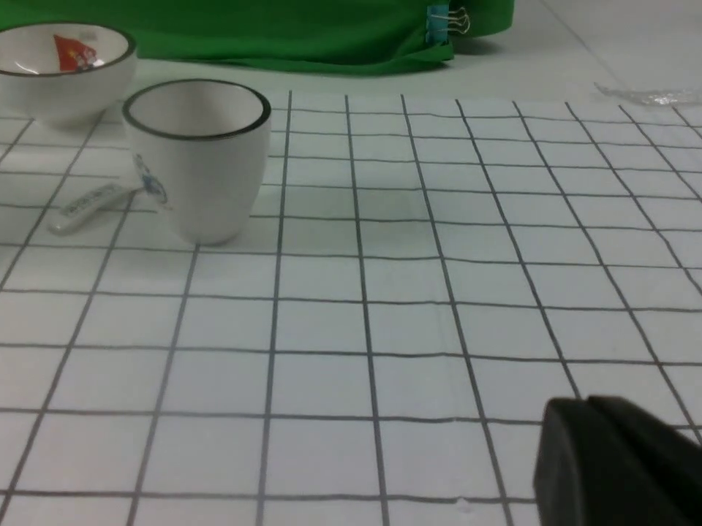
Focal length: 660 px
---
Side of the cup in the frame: left.
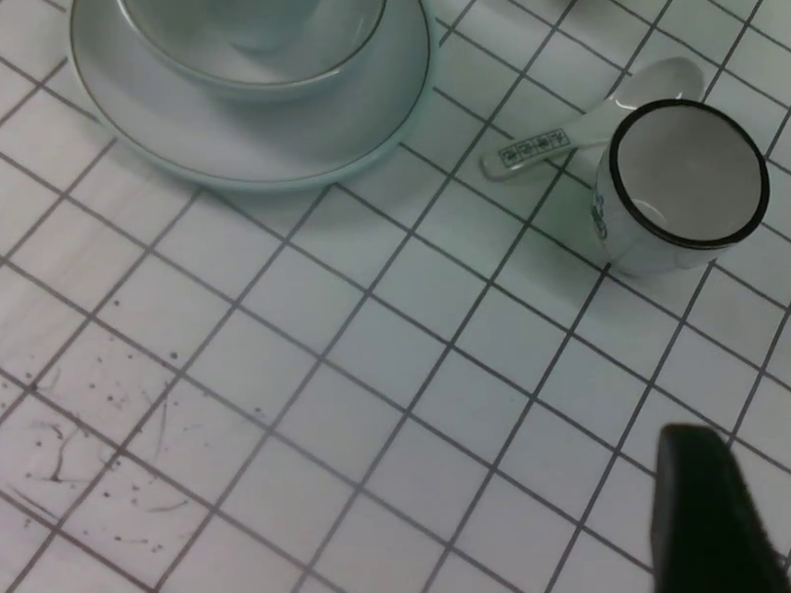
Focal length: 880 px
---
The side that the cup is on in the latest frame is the right.
